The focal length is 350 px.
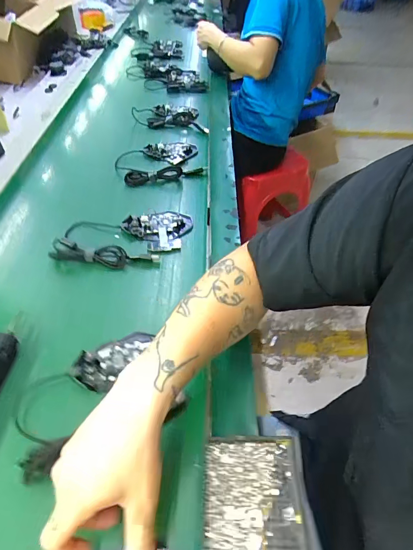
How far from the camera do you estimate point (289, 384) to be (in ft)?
4.052

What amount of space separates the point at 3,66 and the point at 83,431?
128.1 centimetres

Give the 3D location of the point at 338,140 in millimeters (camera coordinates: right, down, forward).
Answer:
(906, -921, 2415)

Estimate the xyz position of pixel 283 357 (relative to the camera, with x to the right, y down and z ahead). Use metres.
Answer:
(0.289, 0.309, 1.326)

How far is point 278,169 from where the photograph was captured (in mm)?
1325

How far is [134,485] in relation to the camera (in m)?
0.272

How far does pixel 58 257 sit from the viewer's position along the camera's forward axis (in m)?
0.563

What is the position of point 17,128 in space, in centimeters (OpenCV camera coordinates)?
(-52.8, -40.9, 98.3)

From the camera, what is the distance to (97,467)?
269 millimetres

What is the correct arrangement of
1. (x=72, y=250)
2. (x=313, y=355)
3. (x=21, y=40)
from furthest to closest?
(x=313, y=355) > (x=21, y=40) > (x=72, y=250)

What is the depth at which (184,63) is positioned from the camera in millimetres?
1264

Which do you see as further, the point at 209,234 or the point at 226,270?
the point at 209,234

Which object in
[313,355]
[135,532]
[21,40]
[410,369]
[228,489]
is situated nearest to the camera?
[410,369]

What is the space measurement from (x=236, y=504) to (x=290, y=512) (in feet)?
0.158

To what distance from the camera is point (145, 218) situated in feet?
2.018

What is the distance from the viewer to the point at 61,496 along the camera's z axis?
270 mm

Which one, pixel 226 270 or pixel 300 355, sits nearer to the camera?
pixel 226 270

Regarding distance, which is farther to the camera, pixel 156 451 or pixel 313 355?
pixel 313 355

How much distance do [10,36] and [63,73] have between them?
0.683 feet

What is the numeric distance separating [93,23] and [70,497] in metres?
2.074

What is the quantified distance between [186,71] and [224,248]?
36.53 inches

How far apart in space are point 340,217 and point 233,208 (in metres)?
0.389

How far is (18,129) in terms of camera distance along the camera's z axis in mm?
982
